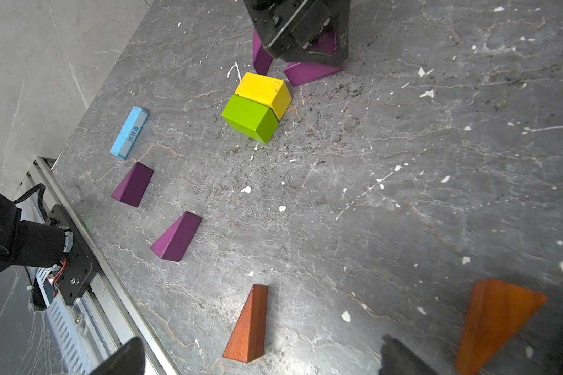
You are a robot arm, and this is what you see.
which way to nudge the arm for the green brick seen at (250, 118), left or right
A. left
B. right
A. left
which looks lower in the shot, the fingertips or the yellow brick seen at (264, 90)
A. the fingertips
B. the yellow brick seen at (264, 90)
A. the fingertips
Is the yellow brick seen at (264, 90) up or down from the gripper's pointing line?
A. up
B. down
A. up
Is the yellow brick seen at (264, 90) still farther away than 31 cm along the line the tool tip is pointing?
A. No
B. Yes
A. No
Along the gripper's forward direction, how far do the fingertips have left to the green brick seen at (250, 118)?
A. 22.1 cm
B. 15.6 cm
A. 22.1 cm
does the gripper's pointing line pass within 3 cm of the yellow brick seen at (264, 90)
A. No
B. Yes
A. No
